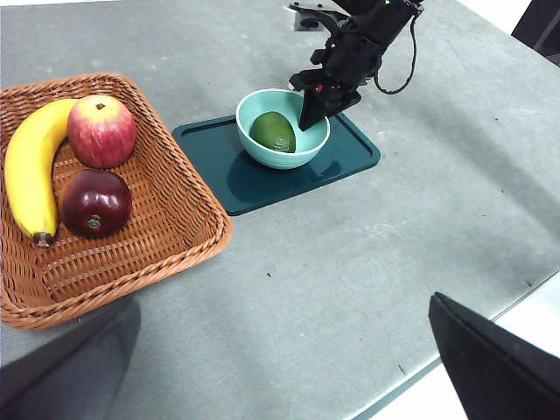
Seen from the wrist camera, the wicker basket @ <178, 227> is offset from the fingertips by 117mm to the left.
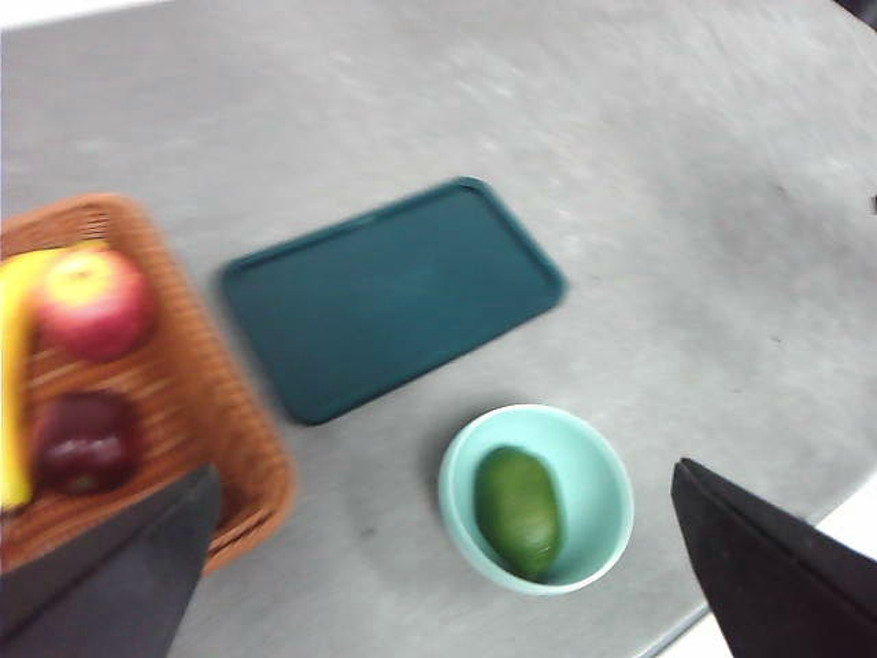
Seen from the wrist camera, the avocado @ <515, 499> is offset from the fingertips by 42mm to the right.
